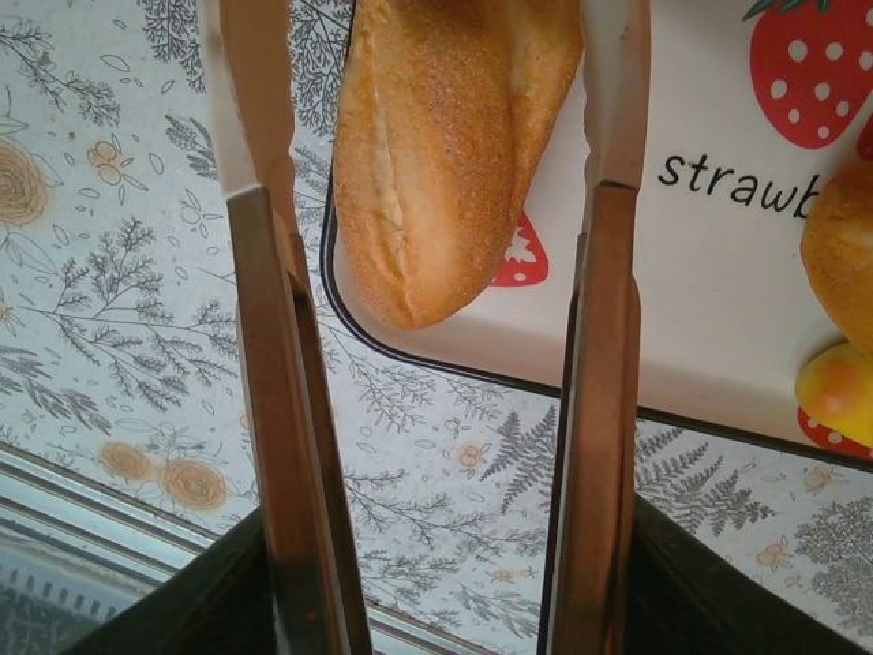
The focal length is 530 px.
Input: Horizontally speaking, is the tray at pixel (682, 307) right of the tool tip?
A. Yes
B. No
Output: A
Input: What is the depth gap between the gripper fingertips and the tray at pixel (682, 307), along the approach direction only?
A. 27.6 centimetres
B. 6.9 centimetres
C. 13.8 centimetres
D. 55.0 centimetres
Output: C
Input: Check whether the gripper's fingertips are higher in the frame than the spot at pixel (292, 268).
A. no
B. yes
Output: A
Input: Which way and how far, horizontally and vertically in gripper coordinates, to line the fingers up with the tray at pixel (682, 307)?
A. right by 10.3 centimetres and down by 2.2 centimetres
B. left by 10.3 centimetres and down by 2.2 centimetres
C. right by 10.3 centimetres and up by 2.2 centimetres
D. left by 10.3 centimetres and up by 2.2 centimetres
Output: A
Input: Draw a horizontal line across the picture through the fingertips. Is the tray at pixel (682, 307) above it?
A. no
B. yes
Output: B
